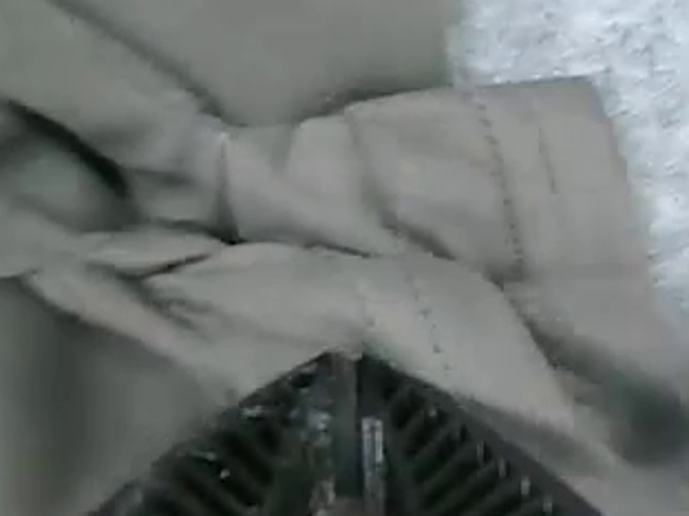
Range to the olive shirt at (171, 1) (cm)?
Looks like 13.1 centimeters.

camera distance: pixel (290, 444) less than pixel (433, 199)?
Yes.

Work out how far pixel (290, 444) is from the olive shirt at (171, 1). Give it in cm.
Best guess: 5.9 centimeters.

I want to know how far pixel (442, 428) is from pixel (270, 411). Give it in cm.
They're about 2.1 centimeters apart.

